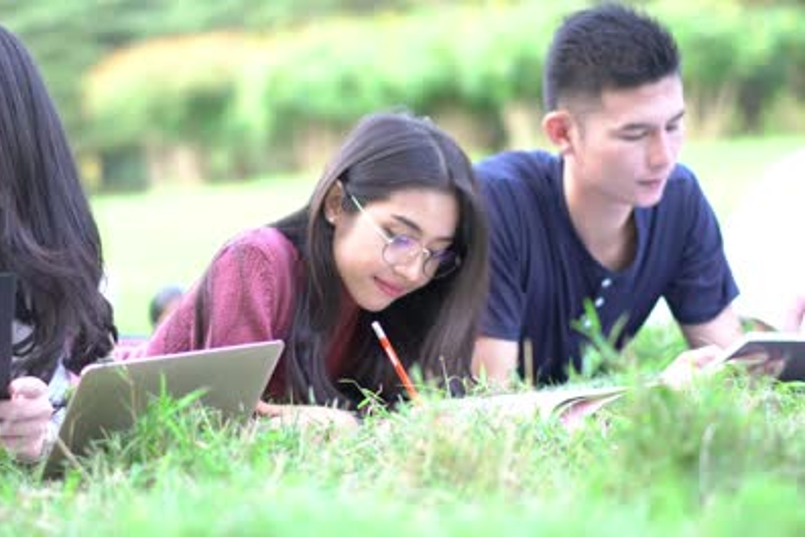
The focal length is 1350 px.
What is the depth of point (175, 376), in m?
1.942
